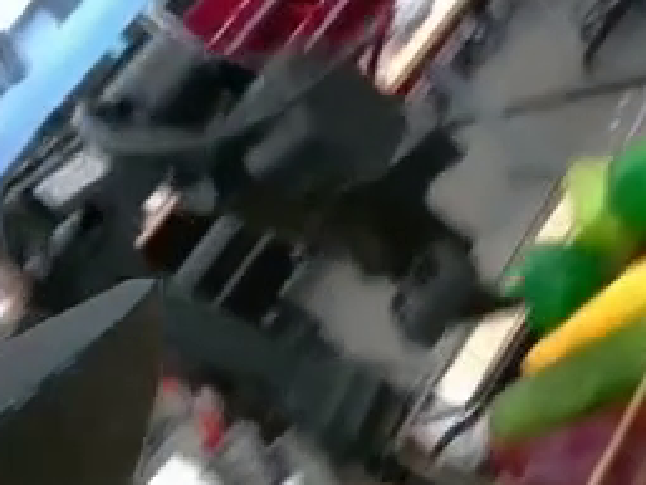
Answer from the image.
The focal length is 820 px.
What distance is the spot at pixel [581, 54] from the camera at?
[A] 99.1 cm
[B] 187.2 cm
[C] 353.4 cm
C
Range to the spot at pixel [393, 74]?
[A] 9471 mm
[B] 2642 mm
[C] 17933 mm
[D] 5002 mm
B
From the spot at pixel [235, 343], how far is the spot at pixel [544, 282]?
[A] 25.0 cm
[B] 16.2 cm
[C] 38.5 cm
A
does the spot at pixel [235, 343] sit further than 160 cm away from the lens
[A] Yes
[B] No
B
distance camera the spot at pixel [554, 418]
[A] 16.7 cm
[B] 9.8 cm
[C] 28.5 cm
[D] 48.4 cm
D
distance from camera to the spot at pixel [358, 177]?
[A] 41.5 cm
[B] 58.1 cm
A
